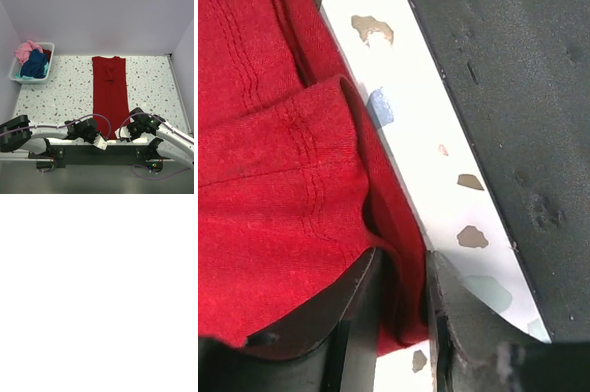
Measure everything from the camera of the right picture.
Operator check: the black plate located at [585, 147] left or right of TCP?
Right.
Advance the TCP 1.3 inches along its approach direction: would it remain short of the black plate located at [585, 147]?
No.
